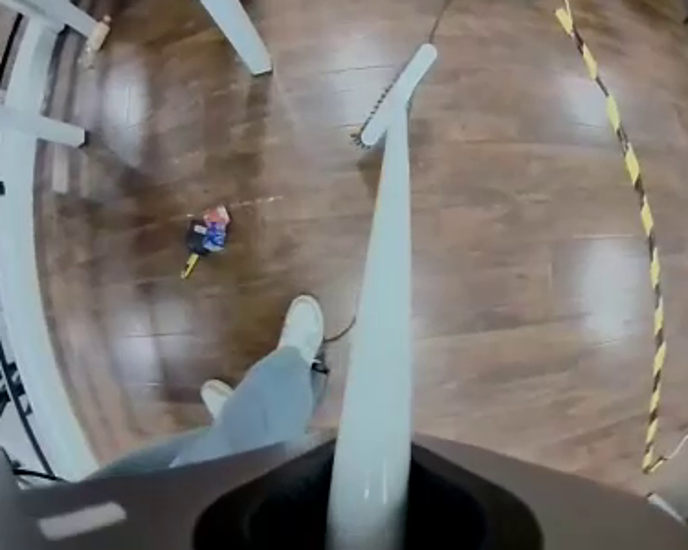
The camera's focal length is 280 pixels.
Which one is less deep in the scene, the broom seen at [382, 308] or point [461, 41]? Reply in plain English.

The broom seen at [382, 308] is closer.

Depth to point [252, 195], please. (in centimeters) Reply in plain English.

Estimated at 71.2 cm.

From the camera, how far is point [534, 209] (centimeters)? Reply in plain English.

Around 62.6 cm.

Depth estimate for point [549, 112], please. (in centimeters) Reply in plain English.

Maybe 59.2 cm.

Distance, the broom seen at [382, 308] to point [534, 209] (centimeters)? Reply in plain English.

I get 73.9 cm.

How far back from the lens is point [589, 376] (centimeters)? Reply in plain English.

64.2 cm from the camera.

